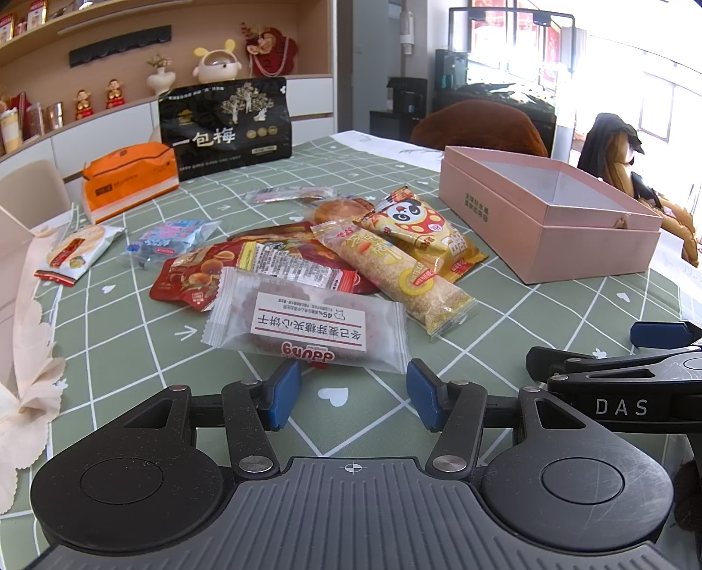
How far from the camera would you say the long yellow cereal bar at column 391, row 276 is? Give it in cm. Approx. 21.2 cm
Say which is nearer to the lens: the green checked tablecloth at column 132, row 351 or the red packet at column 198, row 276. The green checked tablecloth
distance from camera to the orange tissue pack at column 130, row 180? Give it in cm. Approx. 37.4 cm
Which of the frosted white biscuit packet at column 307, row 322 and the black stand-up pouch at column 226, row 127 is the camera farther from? The black stand-up pouch
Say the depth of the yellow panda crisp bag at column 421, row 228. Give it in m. Approx. 0.250 m
